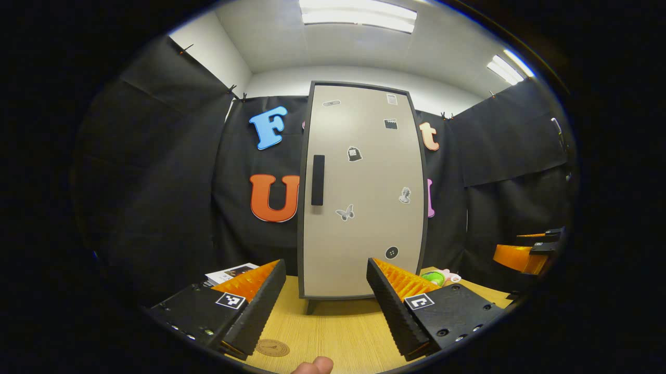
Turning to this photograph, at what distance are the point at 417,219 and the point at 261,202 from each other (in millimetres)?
751

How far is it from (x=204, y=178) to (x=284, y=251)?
2.081ft

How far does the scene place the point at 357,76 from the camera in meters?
1.204

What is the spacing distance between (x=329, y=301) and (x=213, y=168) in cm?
96.4

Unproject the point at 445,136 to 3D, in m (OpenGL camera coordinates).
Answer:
(0.894, 0.466, -1.022)

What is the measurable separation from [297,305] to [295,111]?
1.197 meters

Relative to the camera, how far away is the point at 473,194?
0.910m

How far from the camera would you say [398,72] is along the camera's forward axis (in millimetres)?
1206

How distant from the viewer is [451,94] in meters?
1.128

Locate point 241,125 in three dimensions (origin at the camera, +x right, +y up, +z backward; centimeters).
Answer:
(-57.8, 45.9, -89.1)

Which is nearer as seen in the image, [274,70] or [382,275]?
[382,275]

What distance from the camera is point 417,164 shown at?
44.9 cm

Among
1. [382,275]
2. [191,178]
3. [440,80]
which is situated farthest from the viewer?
[440,80]

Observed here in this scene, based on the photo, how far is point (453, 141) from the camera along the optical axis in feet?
3.334

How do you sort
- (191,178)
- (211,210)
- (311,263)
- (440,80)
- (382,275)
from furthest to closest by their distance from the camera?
(440,80) > (211,210) > (191,178) > (311,263) > (382,275)

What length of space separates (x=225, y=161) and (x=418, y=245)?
103.6 cm

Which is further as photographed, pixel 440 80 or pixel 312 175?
pixel 440 80

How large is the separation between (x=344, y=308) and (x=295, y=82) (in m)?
1.802

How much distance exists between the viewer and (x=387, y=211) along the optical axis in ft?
1.409

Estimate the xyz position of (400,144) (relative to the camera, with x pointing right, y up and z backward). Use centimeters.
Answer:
(20.8, 15.0, -45.3)

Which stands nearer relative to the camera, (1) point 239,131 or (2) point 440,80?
(1) point 239,131

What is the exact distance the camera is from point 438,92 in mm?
1136

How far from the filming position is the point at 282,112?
0.951 m
